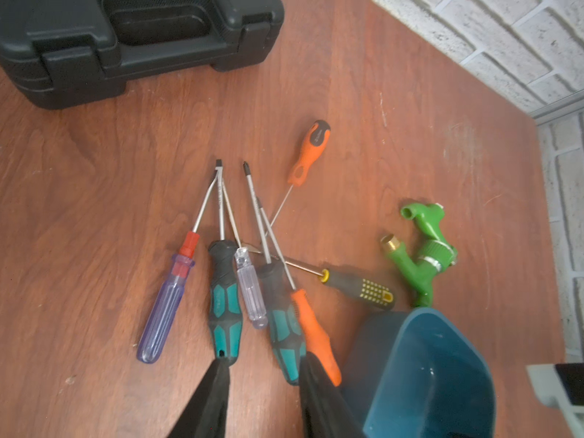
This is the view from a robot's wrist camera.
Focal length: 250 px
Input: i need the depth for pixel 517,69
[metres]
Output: 0.564 metres.
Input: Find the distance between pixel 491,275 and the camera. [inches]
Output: 18.0 inches.
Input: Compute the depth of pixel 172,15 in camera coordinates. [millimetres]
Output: 210 millimetres.
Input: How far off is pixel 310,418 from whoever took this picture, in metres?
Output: 0.075 metres.
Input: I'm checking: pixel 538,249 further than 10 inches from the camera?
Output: Yes.
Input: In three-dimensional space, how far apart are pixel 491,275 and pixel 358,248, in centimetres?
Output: 29.5 centimetres.
